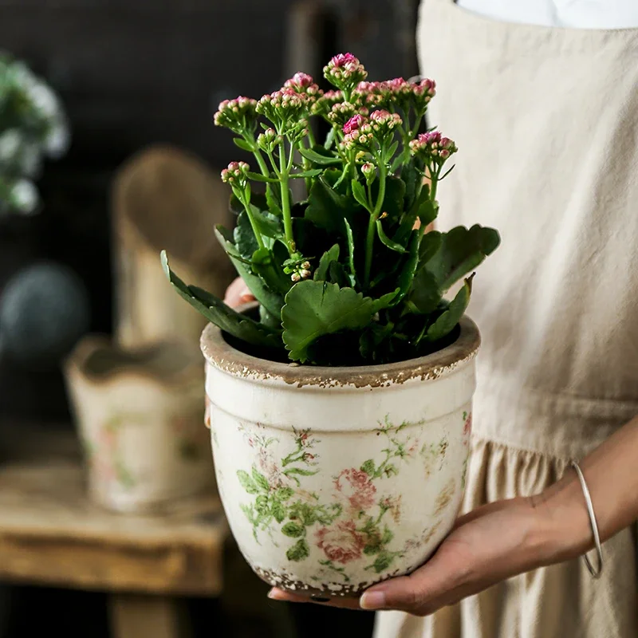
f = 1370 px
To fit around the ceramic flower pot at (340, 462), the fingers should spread 13.0 cm.
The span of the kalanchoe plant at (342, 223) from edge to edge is 17.1 cm.
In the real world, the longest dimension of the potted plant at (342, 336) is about 27.7 cm.
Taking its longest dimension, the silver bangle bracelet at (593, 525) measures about 6.9 cm.
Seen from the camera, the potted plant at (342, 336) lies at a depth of 71.4 cm.
